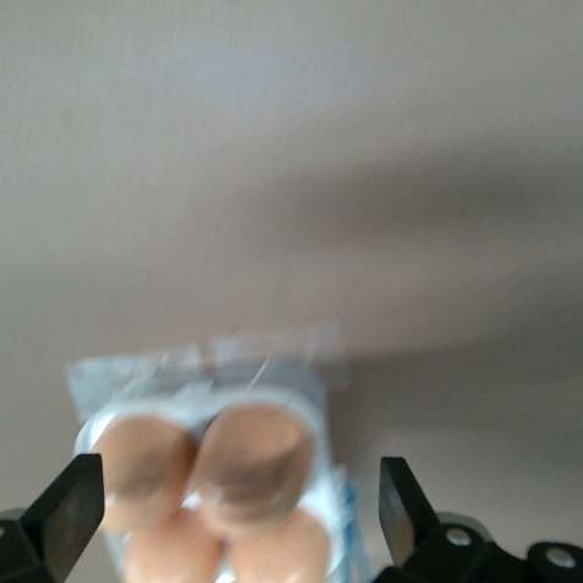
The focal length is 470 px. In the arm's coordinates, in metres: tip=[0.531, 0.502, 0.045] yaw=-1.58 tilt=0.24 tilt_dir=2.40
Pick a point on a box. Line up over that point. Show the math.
Box: pixel (214, 405)
Where the gripper would land: (245, 467)
Gap right in the picture ≈ -0.015 m
Gap up in the picture ≈ 0.015 m
Picture right, in the arm's axes = (cos(yaw), sin(yaw)) = (cos(-1.58), sin(-1.58)) = (-0.009, -1.000)
Picture up, in the arm's axes = (-sin(yaw), cos(yaw)) = (1.000, -0.009)
Move = gap right × picture right + gap up × picture up = -0.015 × (-0.009, -1.000) + 0.015 × (1.000, -0.009) = (0.015, 0.015) m
Target = tip + move = (0.531, 0.502) + (0.015, 0.015) = (0.546, 0.517) m
Distance to move = √(0.015² + 0.015²) = 0.021 m
Already lined up (within 0.02 m)? 0.021 ≥ 0.02, so no
